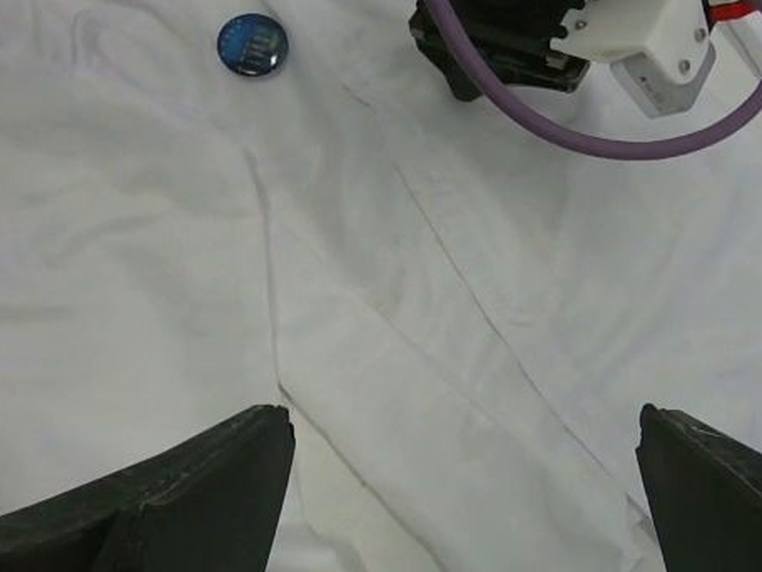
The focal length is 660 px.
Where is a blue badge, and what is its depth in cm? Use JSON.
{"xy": [249, 44], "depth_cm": 41.1}
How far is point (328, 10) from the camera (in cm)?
43.5
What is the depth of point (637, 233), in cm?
44.8
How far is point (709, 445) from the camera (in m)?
0.11
